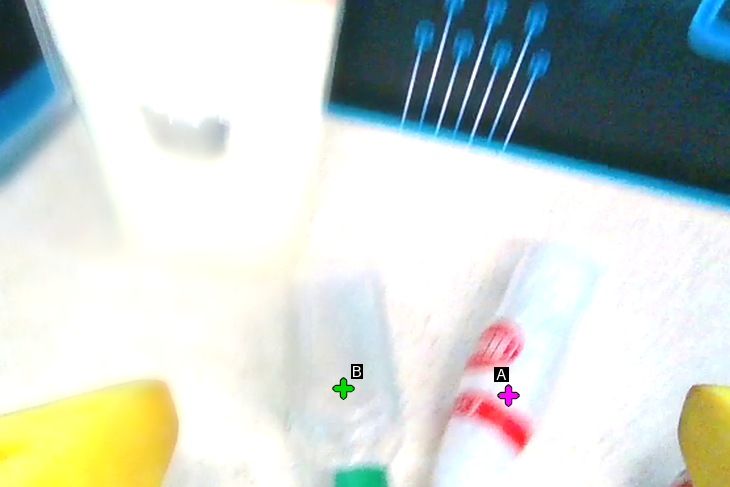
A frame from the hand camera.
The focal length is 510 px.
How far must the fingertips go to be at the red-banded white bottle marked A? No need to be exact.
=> About 0.21 m
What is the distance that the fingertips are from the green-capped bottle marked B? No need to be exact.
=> About 0.23 m
